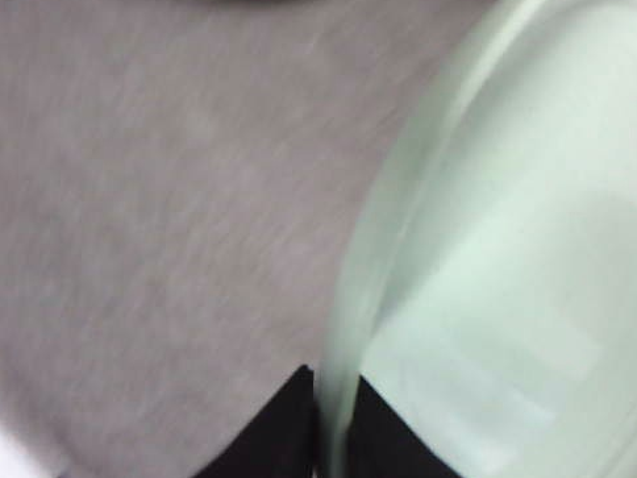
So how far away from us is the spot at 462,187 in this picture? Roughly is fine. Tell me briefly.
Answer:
Approximately 129 mm.
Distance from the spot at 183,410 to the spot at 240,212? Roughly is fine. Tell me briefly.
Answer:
approx 101 mm
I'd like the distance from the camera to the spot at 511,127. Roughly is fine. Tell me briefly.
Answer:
Around 130 mm.
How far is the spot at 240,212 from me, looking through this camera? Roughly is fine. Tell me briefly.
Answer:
293 mm.
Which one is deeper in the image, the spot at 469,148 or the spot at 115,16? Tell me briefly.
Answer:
The spot at 115,16 is further away.
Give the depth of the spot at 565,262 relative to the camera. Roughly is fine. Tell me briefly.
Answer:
157 mm.
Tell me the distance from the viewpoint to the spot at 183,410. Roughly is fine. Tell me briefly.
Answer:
I'd say 294 mm.
